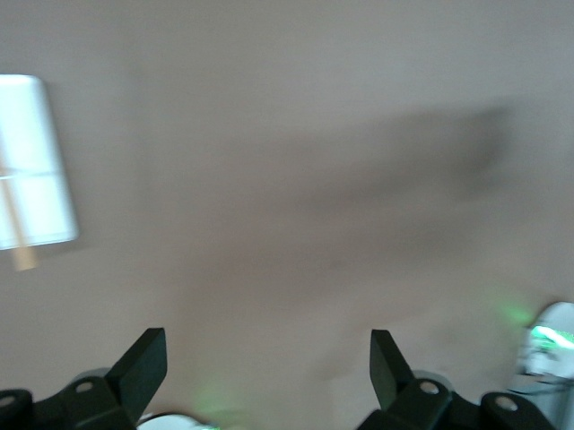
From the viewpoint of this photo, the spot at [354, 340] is 77.3 cm away.
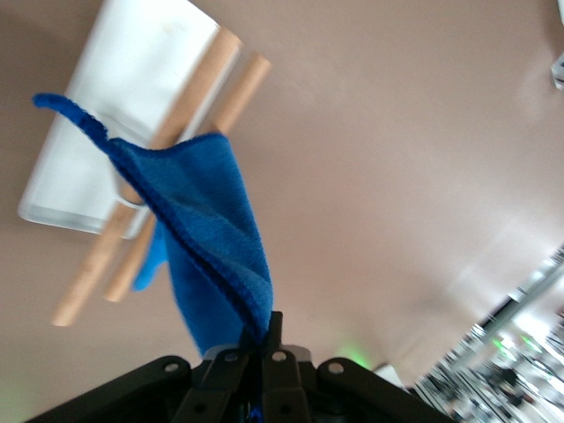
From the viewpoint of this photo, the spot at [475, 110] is 58.1 cm away.
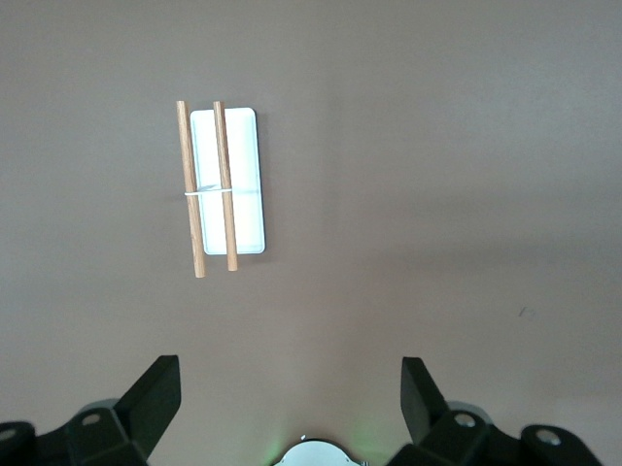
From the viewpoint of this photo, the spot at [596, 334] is 65.9 cm away.
